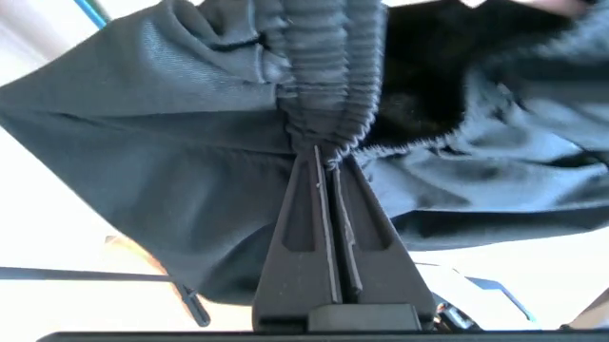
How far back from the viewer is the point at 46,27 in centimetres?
54.7

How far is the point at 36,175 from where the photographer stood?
0.792m

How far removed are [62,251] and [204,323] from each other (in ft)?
1.860

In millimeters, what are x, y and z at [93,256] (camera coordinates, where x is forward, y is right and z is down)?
(1233, -838, 343)

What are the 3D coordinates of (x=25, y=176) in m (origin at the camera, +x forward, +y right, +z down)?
(0.775, -0.700, 0.012)

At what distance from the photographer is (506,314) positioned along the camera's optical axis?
0.794 m

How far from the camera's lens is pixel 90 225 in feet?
3.512

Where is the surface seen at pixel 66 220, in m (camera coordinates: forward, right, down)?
(0.981, -0.756, 0.158)

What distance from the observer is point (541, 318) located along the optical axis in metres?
0.845

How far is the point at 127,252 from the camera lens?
122.4cm

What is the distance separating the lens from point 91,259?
4.026 ft

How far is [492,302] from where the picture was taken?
2.656 ft

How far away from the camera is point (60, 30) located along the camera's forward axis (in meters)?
0.564
